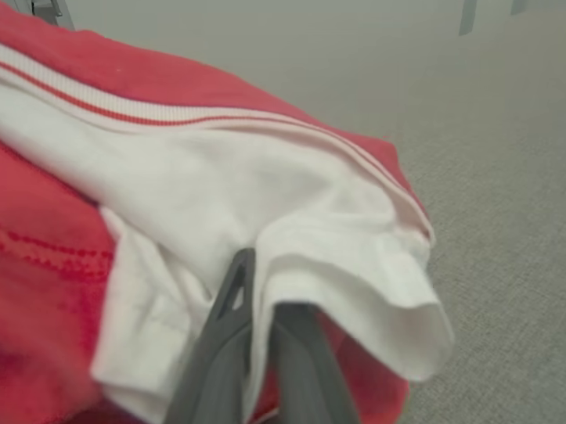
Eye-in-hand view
depth at point (283, 6) (centimetres) = 68.9
camera-to-point (243, 39) distance (centimetres) = 66.4
estimated depth of point (443, 413) (centimetres) = 11.7
point (347, 35) → point (45, 3) length (centimetres) = 57.5
point (347, 35) depth estimate (centimetres) = 82.7
